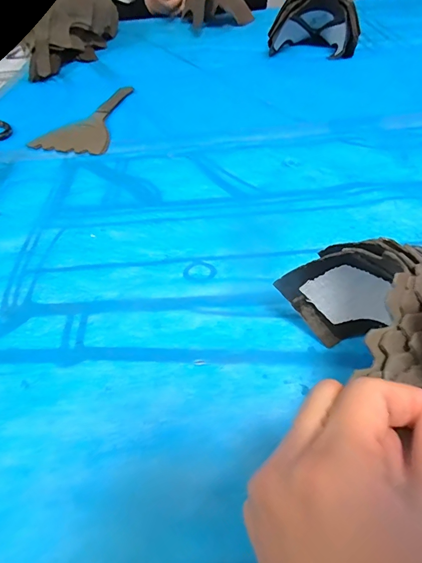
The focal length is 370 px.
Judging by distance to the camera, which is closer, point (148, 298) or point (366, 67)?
point (148, 298)

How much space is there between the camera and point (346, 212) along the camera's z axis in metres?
0.389

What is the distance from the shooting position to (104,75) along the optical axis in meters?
0.707

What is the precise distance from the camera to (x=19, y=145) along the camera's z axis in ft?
1.765

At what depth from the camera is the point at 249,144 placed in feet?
1.606

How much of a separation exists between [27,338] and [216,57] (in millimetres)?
647

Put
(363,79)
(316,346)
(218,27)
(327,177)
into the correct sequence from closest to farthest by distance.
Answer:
(316,346) < (327,177) < (363,79) < (218,27)

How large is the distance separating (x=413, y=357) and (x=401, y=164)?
328 mm

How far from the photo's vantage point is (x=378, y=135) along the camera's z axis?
0.482 meters

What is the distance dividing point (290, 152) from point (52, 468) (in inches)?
16.22

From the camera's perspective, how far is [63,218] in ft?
1.354

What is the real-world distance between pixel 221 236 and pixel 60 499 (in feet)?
0.841

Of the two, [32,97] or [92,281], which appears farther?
[32,97]

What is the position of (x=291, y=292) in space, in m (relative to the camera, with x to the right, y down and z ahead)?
(0.059, 0.008, 0.275)

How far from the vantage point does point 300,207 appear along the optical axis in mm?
400

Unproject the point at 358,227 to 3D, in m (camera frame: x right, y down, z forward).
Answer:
(0.148, -0.054, 0.374)

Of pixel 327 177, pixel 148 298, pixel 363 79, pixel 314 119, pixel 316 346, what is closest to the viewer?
pixel 316 346

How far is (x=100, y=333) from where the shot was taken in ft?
0.991

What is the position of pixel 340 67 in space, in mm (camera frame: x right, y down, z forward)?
(220, -362, 635)

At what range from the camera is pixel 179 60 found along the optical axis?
71.9 cm

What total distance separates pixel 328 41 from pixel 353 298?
622 millimetres

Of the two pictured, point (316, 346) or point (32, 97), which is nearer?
point (316, 346)

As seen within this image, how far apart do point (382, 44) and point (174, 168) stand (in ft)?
1.638
